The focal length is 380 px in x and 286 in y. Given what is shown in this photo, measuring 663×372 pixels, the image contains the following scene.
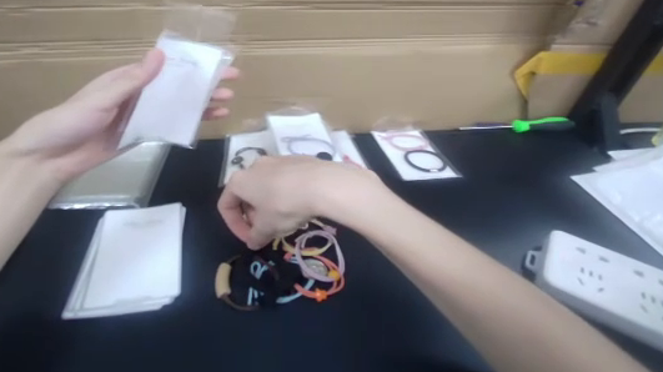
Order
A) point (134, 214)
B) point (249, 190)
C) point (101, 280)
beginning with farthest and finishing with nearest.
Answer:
point (134, 214) > point (101, 280) > point (249, 190)

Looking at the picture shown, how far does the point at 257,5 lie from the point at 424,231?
31.8 centimetres

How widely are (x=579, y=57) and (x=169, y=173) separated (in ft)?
1.844

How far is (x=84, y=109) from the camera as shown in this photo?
0.227m

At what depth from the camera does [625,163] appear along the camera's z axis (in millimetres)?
541

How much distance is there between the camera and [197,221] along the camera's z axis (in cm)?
40.6

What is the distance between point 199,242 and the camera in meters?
0.391

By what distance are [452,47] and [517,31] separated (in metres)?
0.094

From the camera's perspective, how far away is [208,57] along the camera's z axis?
259mm

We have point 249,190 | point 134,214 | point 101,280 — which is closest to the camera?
point 249,190

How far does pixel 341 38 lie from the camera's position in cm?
41.5

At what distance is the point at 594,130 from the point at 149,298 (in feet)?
2.012

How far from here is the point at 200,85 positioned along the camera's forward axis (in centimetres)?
27.3

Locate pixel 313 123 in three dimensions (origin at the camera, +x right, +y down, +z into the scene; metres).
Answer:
(-0.023, -0.099, 0.491)

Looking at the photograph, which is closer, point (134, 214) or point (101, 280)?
point (101, 280)

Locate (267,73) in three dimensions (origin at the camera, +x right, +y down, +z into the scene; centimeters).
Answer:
(-7.6, -16.8, 43.2)

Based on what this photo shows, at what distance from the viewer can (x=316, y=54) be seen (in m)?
0.426

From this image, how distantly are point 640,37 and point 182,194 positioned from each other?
60.2 centimetres

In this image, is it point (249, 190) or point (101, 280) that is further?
point (101, 280)

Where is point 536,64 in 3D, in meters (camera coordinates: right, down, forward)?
(0.283, -0.210, 0.511)

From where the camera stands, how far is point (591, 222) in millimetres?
491

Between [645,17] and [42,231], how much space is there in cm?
72.3
